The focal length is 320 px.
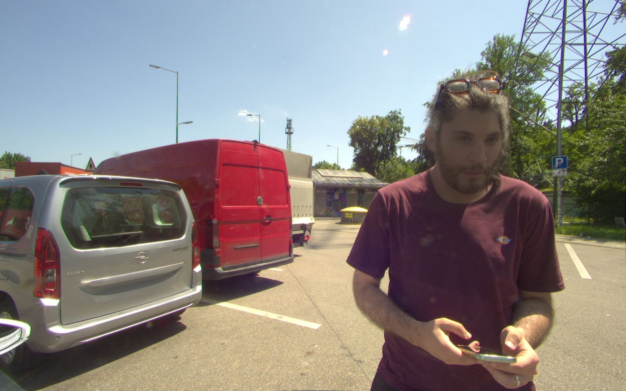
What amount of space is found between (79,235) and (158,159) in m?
3.23

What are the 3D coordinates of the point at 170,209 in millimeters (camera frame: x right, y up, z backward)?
(-1711, -87, -3832)

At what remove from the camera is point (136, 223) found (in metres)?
3.32

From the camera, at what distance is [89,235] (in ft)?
10.4

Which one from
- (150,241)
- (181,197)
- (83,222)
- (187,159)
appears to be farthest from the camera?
(187,159)

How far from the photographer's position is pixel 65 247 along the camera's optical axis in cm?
278

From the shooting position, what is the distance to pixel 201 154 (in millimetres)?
5146

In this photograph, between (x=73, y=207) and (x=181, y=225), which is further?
(x=181, y=225)

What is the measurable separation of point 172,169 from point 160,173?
0.40 metres

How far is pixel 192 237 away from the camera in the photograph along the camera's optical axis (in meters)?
3.94

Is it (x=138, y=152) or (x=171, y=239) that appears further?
(x=138, y=152)

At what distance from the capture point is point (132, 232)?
3.22m

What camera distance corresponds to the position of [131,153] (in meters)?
6.62

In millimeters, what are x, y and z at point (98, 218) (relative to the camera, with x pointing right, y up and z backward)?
(-2050, -157, -3057)

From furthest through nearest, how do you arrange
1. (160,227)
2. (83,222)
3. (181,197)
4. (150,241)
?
1. (181,197)
2. (160,227)
3. (150,241)
4. (83,222)

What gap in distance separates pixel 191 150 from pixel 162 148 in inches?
36.5

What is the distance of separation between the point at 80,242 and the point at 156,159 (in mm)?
3409

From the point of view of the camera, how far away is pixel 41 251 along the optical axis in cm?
264

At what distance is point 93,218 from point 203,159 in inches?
81.4

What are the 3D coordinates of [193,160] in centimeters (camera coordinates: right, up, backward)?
(-196, 64, -523)

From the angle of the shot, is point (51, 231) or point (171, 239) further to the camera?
point (171, 239)

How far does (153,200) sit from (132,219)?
0.32 meters

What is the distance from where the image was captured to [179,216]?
3.86m
